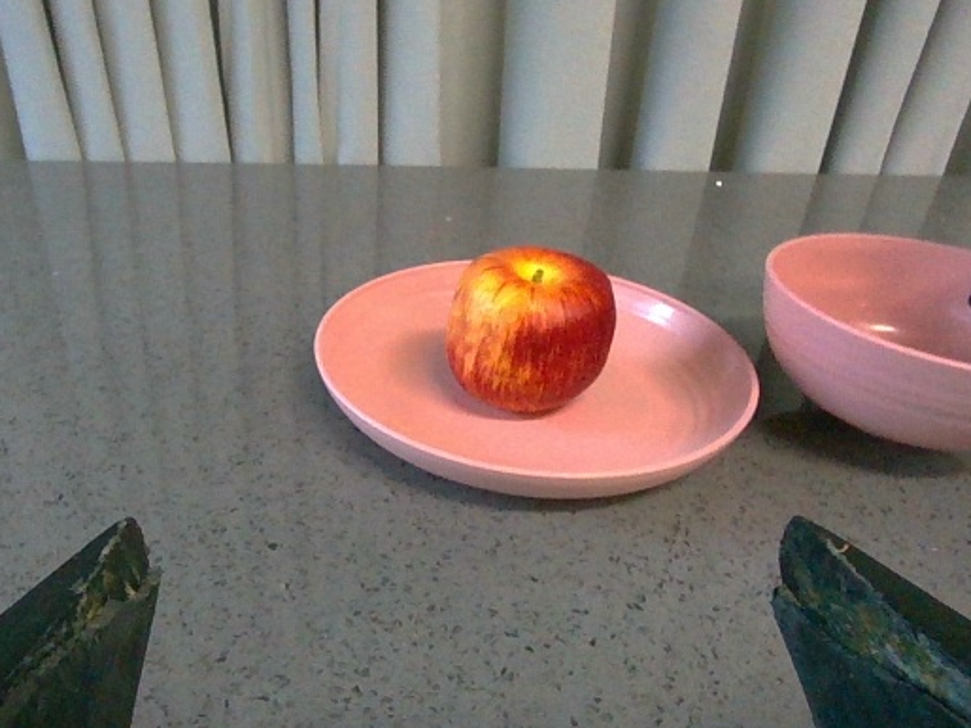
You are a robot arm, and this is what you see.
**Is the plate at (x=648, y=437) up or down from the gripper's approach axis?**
Down

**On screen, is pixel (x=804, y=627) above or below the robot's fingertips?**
Below

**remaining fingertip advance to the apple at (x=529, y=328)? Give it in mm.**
Around 185 millimeters

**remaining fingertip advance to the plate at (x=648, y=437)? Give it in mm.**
Around 184 millimeters

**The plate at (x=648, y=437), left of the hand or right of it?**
Right

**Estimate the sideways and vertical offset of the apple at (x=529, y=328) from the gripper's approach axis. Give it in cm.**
4.8 centimeters right and 6.3 centimeters down

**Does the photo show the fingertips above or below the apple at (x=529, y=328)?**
Below

